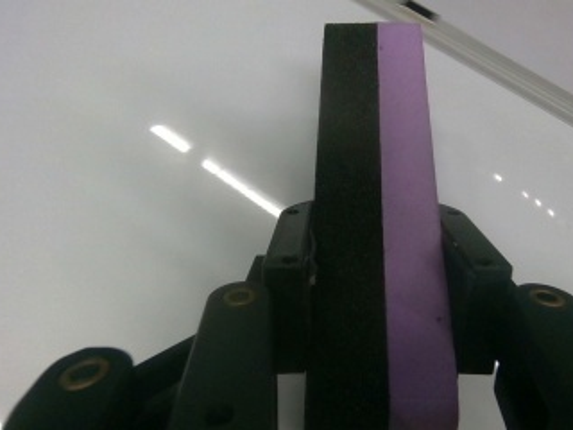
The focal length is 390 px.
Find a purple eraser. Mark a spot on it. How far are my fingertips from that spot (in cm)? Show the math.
Where the fingertips would meet: pixel (361, 237), depth ≈ 11.2 cm
Purple eraser: pixel (419, 332), depth ≈ 6.7 cm
Ahead = object depth - fingertip depth = 6.7 - 11.2 = -4.5 cm
Right of the fingertips ≈ 0.6 cm
Down from the fingertips ≈ 1.4 cm
Distance = √(ahead² + right² + down²) = √((-4.5)² + 0.6² + 1.4²) = 4.8 cm
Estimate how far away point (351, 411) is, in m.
0.065
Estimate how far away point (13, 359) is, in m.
0.107
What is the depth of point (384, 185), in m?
0.077
